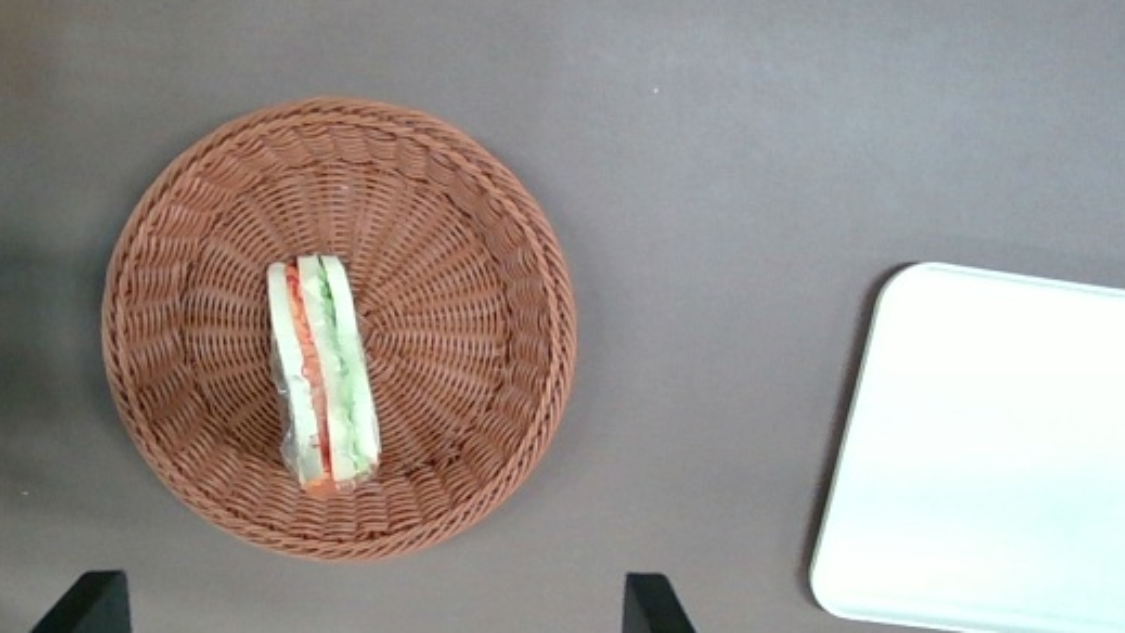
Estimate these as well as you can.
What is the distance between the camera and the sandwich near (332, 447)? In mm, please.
Close to 492mm.
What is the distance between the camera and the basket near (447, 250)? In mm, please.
Close to 557mm.
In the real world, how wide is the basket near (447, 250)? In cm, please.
About 29.4cm, judging by the image.
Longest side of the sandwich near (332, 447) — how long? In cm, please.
I make the sandwich near (332, 447) about 14.7cm.
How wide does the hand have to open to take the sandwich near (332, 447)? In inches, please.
2.0in or so.
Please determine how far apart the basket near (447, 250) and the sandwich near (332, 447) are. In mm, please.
152mm or so.
